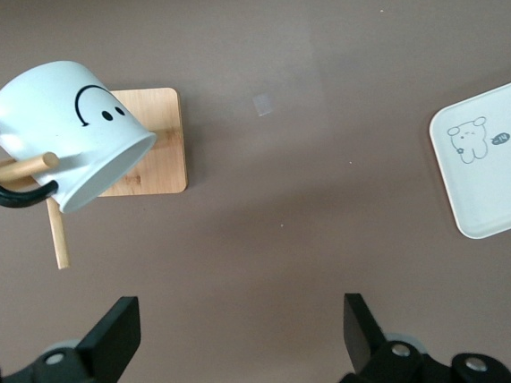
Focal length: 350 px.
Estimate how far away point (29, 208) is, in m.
0.559
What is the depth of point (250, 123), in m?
0.531
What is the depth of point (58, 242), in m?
0.308
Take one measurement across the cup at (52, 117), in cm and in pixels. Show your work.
True size ≈ 11.3 cm
Edge pixels: (14, 79), (116, 181)
Size in pixels = √((116 - 14)² + (181 - 79)²) = 144 px
